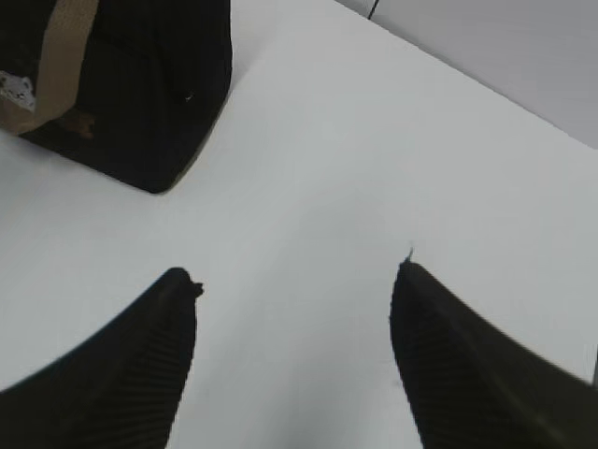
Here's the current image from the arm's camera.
Input: Please estimate how far the bag @ (141, 84) lies from the spot at pixel (112, 315). A rough figure will do.
Output: 191 mm
Input: I'd like to know which is nearer the camera: the bag @ (141, 84) or the spot at pixel (118, 173).
Output: the bag @ (141, 84)
Input: Of the spot at pixel (422, 203) and the spot at pixel (112, 315), which one is farther from the camera?
Output: the spot at pixel (422, 203)
Input: What's the depth to the spot at pixel (353, 376)? A rough figure will do.
Output: 403 mm
Input: What is the depth value of the spot at pixel (377, 382)? A rough figure will do.
Output: 404 mm
Input: Depth to the spot at pixel (59, 13), please. A rough figure will do.
Output: 319 mm
